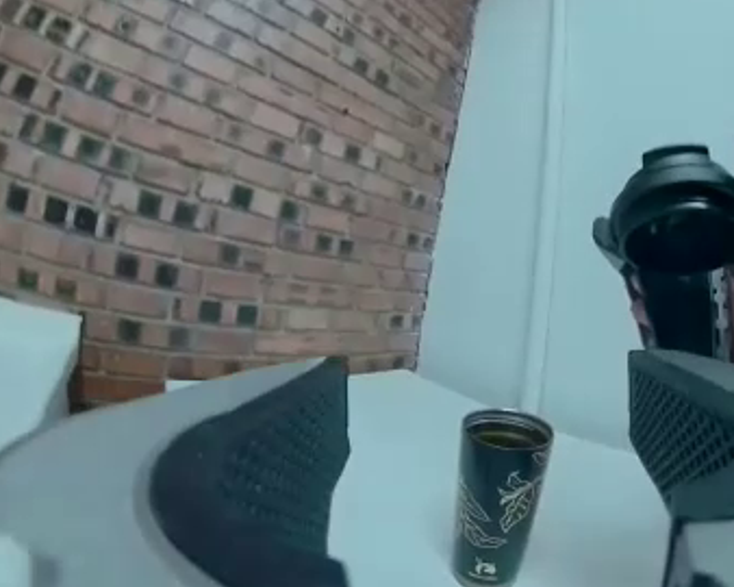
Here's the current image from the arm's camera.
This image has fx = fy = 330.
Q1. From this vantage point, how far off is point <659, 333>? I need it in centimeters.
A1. 15.7 cm

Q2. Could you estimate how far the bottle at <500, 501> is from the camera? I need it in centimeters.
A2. 24.8 cm

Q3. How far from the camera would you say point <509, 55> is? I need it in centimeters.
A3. 78.5 cm

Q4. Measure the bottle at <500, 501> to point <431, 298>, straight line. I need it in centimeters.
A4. 79.3 cm

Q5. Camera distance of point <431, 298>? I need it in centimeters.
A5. 102.0 cm

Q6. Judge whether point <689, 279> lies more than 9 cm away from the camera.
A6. yes

